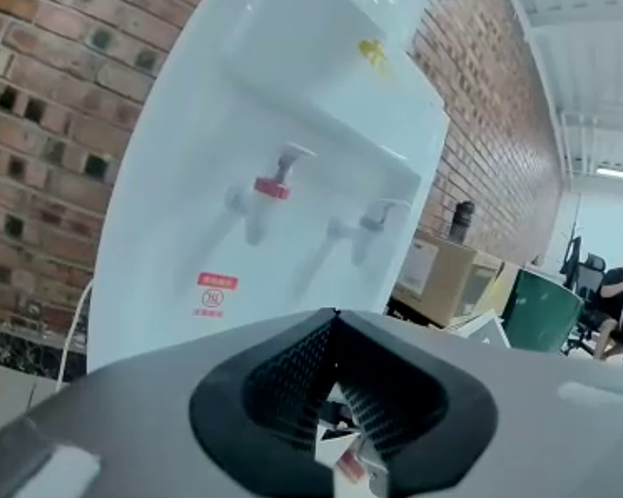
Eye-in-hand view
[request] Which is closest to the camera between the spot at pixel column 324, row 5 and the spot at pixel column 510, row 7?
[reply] The spot at pixel column 324, row 5 is in front.
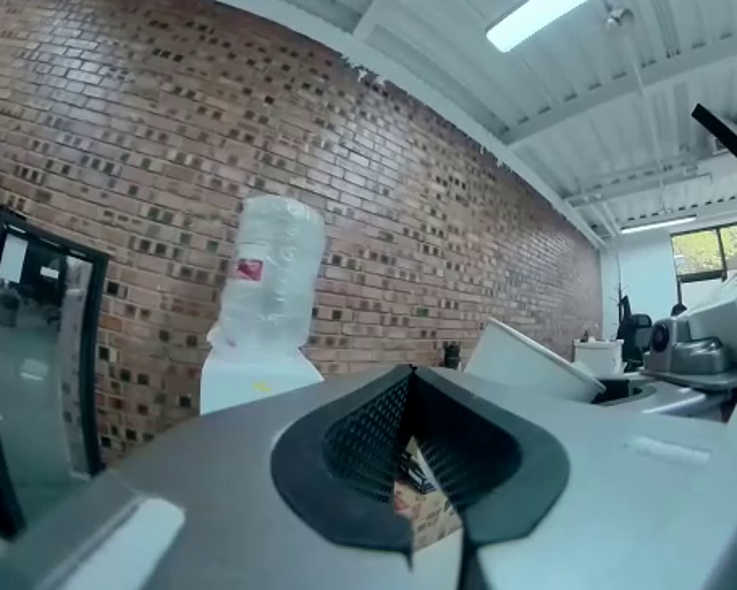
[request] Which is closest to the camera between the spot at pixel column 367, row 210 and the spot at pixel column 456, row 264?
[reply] The spot at pixel column 367, row 210 is in front.
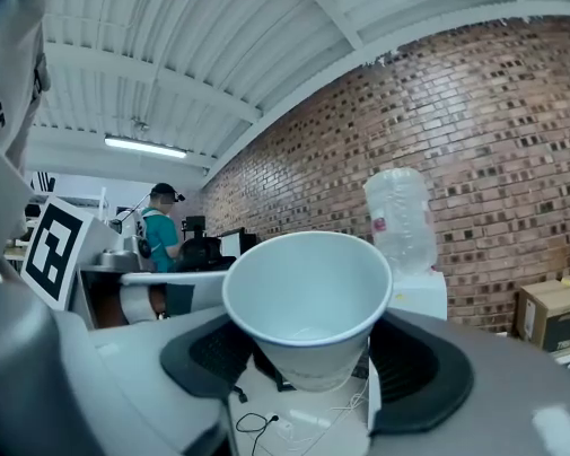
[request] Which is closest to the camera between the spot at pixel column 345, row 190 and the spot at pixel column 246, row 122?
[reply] The spot at pixel column 345, row 190 is in front.
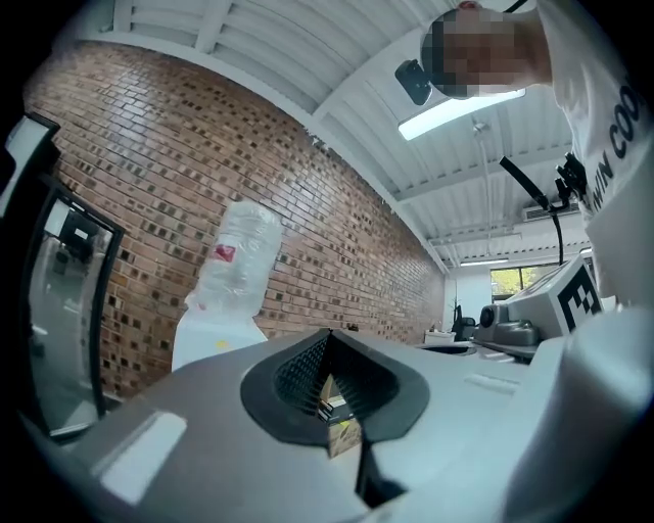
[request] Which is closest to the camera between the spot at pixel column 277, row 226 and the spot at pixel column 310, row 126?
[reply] The spot at pixel column 277, row 226 is in front.
